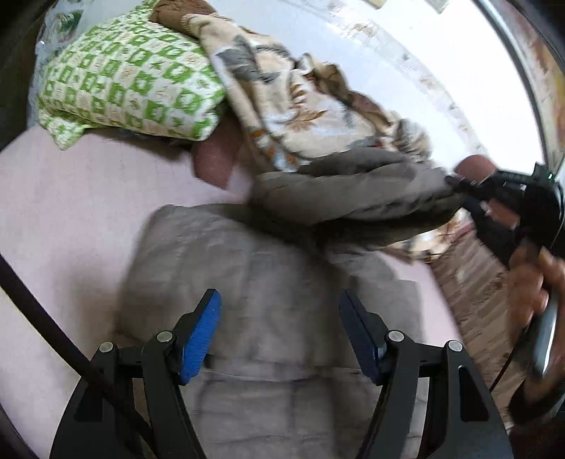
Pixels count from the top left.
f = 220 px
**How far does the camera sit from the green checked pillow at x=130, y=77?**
221 mm.

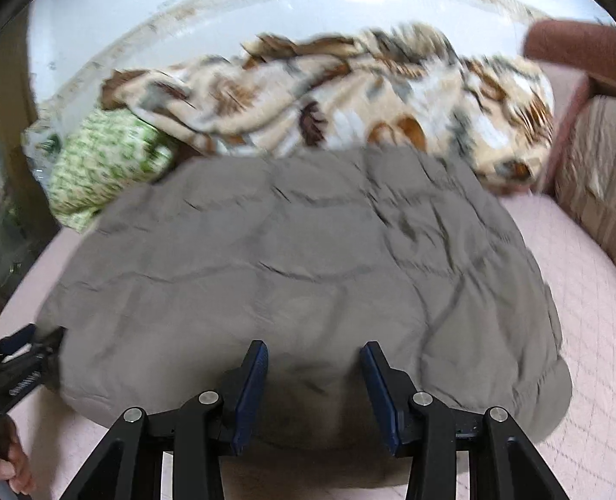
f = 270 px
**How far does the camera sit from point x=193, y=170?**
277 mm.

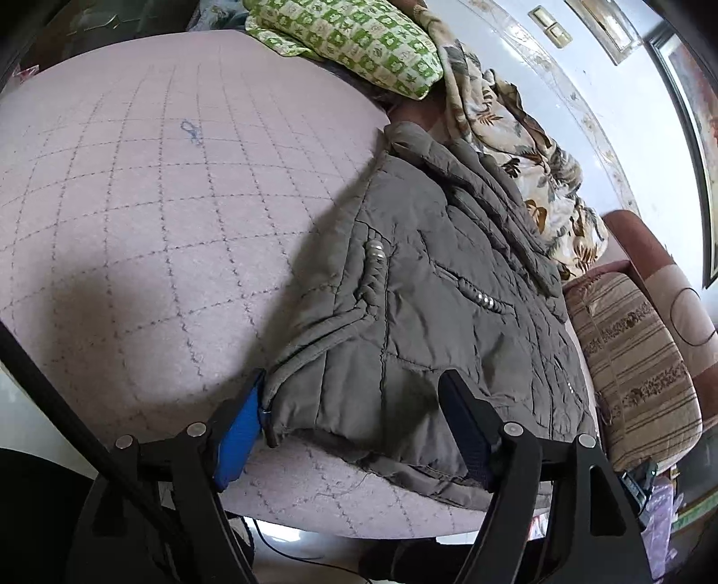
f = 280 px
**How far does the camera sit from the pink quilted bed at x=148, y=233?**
109 mm.

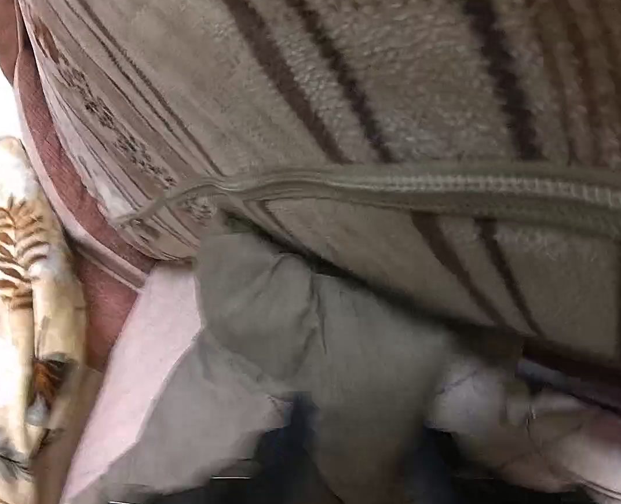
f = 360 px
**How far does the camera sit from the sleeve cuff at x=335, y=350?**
105 mm.

